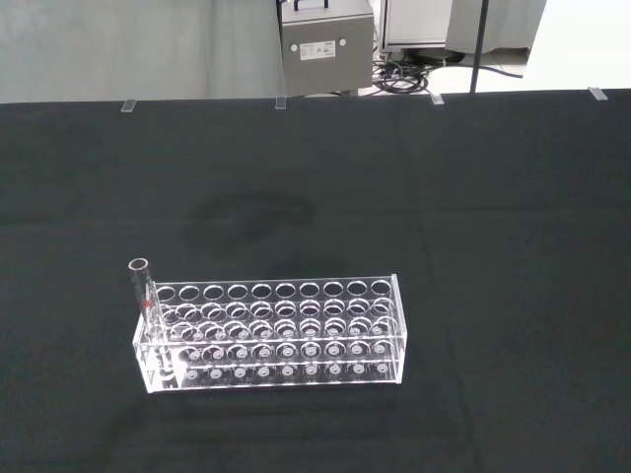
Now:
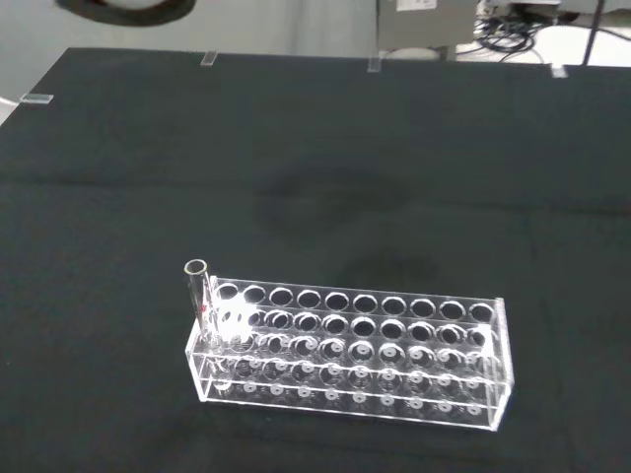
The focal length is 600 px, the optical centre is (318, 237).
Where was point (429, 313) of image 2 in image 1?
[339, 292]
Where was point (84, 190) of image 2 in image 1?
[21, 228]
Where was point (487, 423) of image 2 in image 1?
[393, 376]
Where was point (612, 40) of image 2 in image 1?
[494, 76]
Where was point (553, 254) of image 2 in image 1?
[440, 243]
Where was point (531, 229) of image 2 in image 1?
[421, 225]
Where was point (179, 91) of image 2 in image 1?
[103, 136]
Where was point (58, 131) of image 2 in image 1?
out of view
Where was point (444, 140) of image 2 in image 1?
[344, 161]
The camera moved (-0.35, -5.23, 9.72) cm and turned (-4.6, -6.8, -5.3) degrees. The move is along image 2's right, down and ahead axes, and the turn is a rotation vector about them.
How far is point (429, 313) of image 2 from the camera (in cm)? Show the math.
Same point in image 1: (339, 292)
Lens distortion: small
Corrected for the turn = (339, 292) rotated by (4.6, 6.8, 5.3) degrees = (408, 249)
Parallax in y = 249 - 313 = -64 px
Pixels from centre = 249 - 237 = 12 px
Depth = (focal length × move down - pixels from centre × move ahead) / parallax = (600 × (-5.23) - 12 × 9.72) / (-64) = (-3138 - 116.64) / (-64) = -3254.64 / (-64) = 50.9 cm
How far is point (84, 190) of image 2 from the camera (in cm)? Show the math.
Same point in image 1: (21, 228)
Lens distortion: small
Corrected for the turn = (21, 228) rotated by (4.6, 6.8, 5.3) degrees = (108, 158)
Parallax in y = 158 - 190 = -32 px
Pixels from centre = 158 - 237 = -79 px
Depth = (focal length × move down - pixels from centre × move ahead) / parallax = (600 × (-5.23) - (-79) × 9.72) / (-32) = (-3138 - (-767.88)) / (-32) = -2370.12 / (-32) = 74.1 cm
